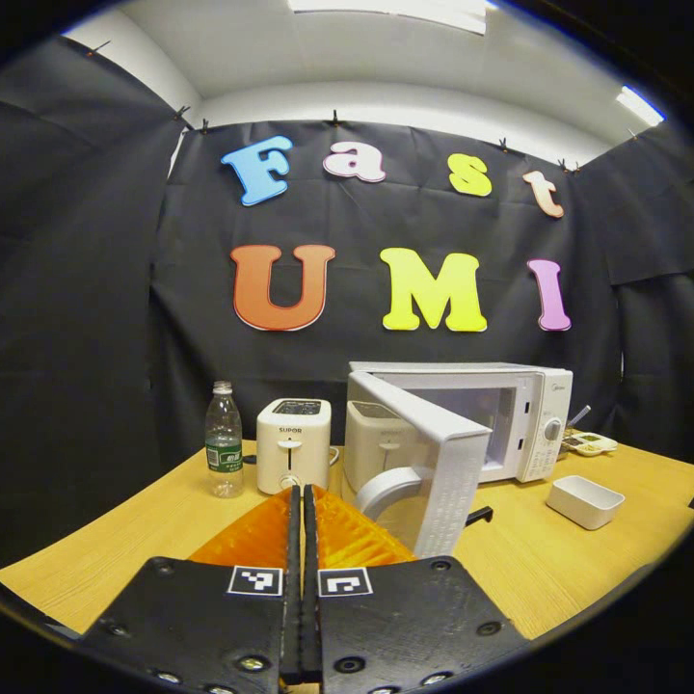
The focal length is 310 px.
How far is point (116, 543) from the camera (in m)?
0.24
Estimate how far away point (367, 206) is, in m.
0.87
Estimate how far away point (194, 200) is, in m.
0.83
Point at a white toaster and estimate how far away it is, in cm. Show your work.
Location: (295, 420)
Edges: (257, 446), (329, 446)
Size in the image = 329 - 257 = 72 px
Actual size ≈ 10.8 cm
Depth = focal length × actual size / size in the image = 310 × 10.8 / 72 = 46.5 cm
